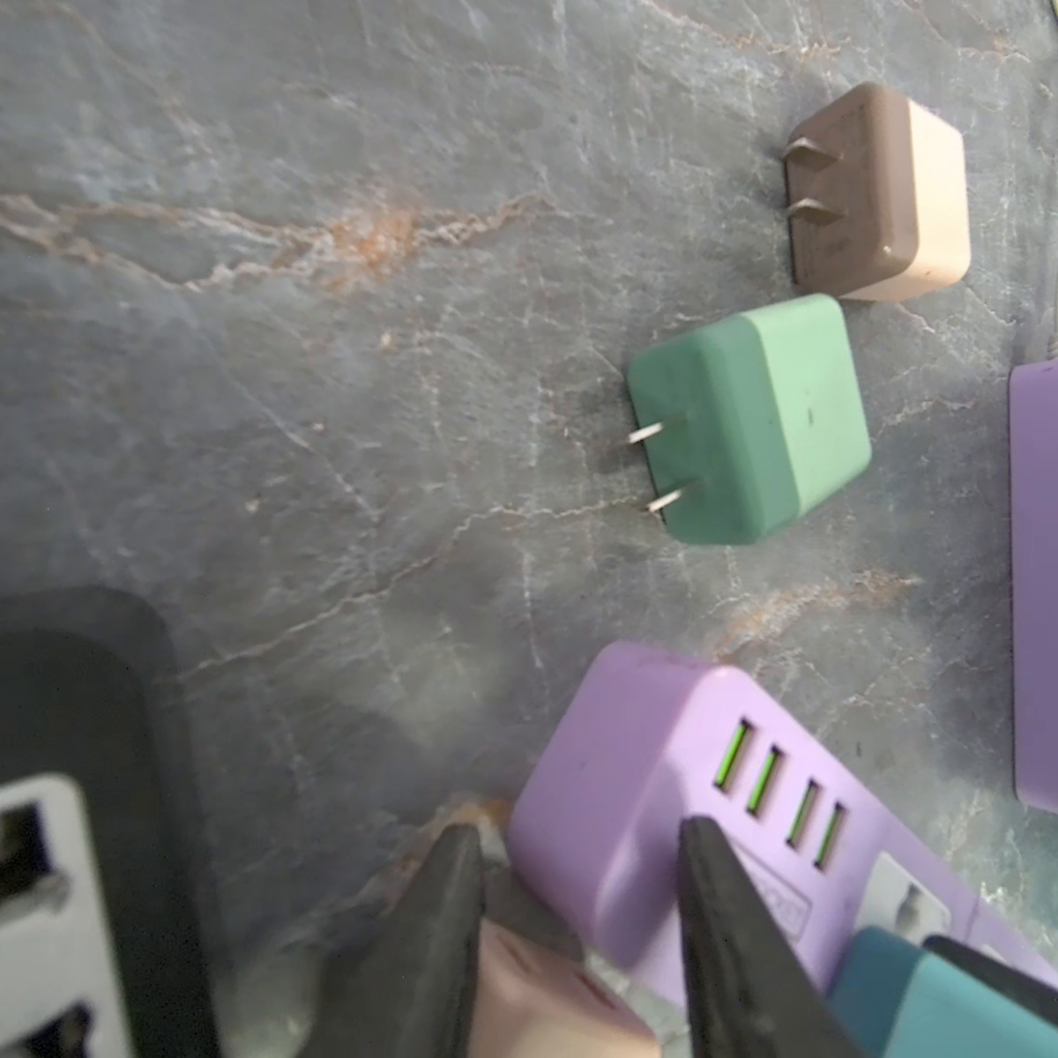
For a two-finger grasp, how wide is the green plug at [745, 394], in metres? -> 0.050 metres
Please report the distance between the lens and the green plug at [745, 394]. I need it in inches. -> 4.5 inches
